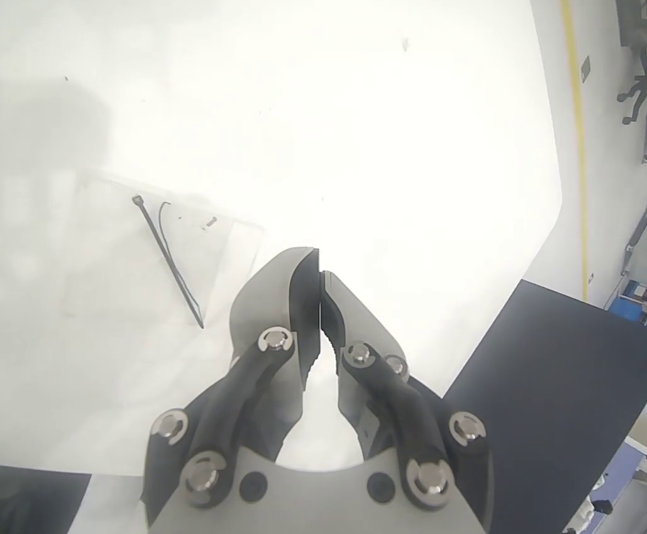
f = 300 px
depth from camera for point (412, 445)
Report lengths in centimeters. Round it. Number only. 6
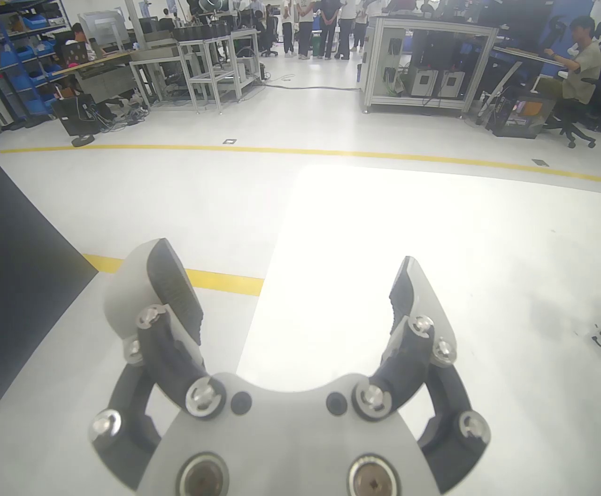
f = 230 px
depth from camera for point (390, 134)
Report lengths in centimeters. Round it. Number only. 233
